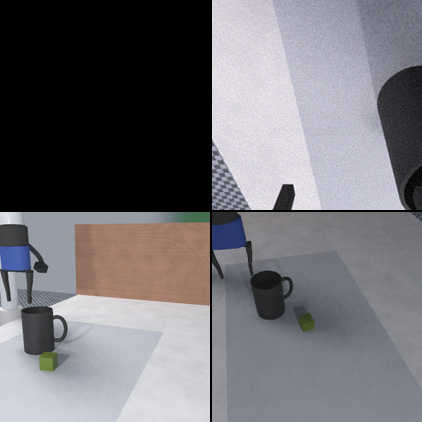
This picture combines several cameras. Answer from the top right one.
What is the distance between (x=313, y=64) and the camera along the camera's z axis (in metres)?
0.200

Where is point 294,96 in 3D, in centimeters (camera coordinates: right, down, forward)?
(-2.3, -0.8, 22.2)

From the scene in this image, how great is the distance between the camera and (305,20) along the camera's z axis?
7.12 inches

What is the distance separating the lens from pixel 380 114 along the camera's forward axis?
19.1 centimetres

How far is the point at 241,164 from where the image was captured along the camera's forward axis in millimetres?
286

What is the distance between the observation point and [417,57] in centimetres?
18.3

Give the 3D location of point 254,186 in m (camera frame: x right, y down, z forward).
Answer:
(-0.087, 0.117, 0.309)

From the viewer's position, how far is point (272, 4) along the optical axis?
17.8 centimetres

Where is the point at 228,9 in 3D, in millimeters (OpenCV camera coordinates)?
(-72, -78, 186)

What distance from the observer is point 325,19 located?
0.584 feet

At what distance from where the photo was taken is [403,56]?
18.4 centimetres

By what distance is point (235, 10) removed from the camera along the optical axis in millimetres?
185
